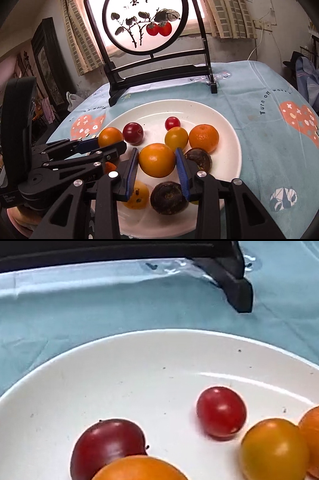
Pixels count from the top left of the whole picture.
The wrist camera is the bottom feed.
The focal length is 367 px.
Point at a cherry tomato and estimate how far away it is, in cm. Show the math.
Location: (221, 411)
Edge pixels: (221, 386), (221, 440)
Apparent size = 440 - 386 = 54 px
Real size ≈ 3.1 cm
Depth = focal length × real size / apparent size = 367 × 3.1 / 54 = 21.1 cm
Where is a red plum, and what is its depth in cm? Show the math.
Location: (107, 447)
Edge pixels: (69, 468), (140, 427)
Apparent size = √((140 - 69)² + (468 - 427)²) = 82 px
Real size ≈ 3.7 cm
Depth = focal length × real size / apparent size = 367 × 3.7 / 82 = 16.6 cm
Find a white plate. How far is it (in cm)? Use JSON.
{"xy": [164, 372], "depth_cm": 23.7}
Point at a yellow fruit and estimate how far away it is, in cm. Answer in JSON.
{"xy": [275, 457], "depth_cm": 17.1}
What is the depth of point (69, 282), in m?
0.35
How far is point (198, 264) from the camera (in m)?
0.40
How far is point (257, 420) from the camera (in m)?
0.23
